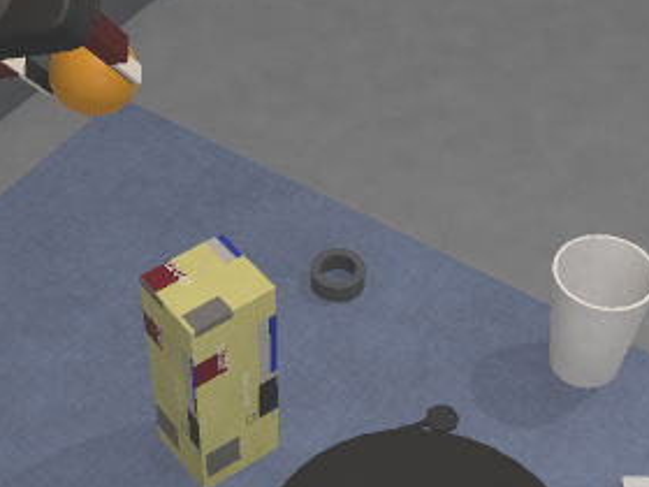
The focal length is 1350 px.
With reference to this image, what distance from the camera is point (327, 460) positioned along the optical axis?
1.050 m

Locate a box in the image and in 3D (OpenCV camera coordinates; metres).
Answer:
[212,358], at (-0.079, 0.081, 0.945)

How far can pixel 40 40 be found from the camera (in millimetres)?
768

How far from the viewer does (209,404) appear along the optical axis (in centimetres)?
97.9

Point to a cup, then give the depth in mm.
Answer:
[589,330], 1065 mm

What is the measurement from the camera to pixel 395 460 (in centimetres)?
105.9

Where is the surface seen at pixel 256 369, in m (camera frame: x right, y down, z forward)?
(-0.050, 0.093, 0.990)

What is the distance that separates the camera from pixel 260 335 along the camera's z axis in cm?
96.6

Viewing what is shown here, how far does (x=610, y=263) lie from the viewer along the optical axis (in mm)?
1108

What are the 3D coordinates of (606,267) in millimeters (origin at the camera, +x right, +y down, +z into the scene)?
(227, 20, 1113)

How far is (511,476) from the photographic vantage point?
1045mm

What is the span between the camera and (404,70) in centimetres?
244.4
